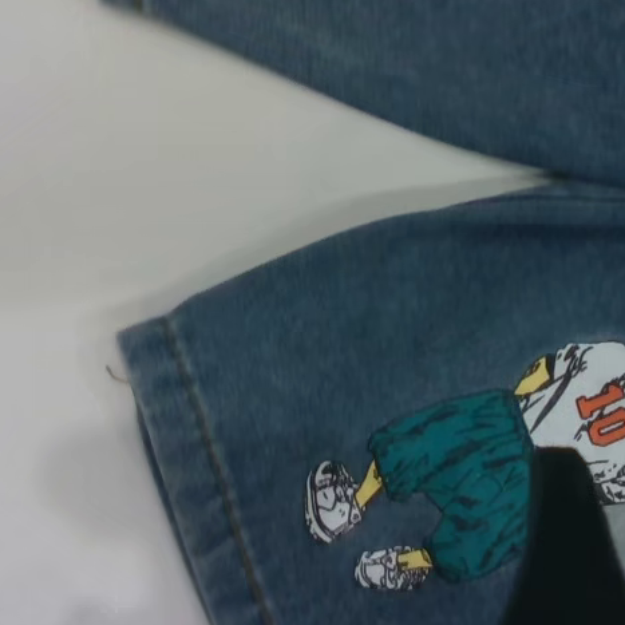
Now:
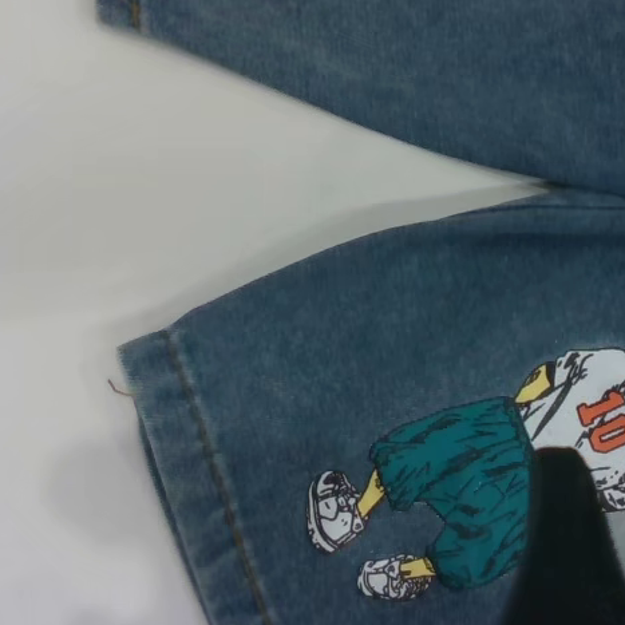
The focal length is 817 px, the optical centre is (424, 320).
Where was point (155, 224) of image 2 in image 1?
[155, 211]
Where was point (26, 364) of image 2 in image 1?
[23, 350]
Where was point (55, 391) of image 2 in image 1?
[53, 377]
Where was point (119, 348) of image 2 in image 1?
[118, 334]
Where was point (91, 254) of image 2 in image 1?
[90, 241]
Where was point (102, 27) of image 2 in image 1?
[105, 7]
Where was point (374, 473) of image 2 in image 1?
[372, 463]
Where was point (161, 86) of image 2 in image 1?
[162, 72]
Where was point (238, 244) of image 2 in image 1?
[238, 232]
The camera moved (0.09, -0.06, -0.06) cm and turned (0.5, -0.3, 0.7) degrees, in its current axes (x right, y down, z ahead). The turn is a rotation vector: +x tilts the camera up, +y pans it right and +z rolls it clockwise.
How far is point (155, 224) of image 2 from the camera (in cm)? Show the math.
Match in image 1: (155, 211)
Lens distortion: small
With the camera's turn undone = (155, 211) rotated by (-0.5, 0.3, -0.7) degrees = (159, 222)
Parallax in x = 159 − 155 = 4 px, too small to triangulate
Depth ≈ 19.1 cm
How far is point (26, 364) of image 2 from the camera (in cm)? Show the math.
Match in image 1: (23, 350)
Lens distortion: small
With the camera's turn undone = (23, 350) rotated by (-0.5, 0.3, -0.7) degrees = (29, 362)
Parallax in x = 29 − 26 = 3 px, too small to triangulate
Depth ≈ 18.6 cm
